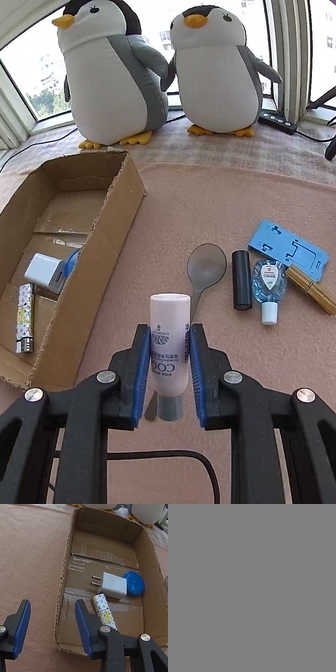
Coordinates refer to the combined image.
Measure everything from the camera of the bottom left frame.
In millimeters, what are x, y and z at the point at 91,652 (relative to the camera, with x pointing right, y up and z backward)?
(6, -38, -75)

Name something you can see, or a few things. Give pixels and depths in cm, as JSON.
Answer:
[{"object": "blue round lid", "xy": [135, 584], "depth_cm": 25.1}]

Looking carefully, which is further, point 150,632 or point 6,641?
point 150,632

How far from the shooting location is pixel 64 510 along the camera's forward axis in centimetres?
33.3

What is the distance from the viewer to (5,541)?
0.234m

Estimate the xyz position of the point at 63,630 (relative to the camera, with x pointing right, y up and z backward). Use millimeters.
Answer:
(-28, -62, -191)

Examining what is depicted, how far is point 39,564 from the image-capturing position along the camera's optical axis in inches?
9.20

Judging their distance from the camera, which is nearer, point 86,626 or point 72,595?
point 86,626

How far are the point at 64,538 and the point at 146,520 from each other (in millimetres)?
305

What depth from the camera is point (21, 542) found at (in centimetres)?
24.3

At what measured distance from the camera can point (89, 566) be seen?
255 mm

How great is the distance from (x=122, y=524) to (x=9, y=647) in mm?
305

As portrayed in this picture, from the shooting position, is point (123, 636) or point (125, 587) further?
point (125, 587)

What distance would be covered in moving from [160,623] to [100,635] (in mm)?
163

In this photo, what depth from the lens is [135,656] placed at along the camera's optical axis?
77mm

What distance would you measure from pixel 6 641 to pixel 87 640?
1.92 inches

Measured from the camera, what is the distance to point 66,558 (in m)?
0.186

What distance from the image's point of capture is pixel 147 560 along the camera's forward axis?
264 millimetres
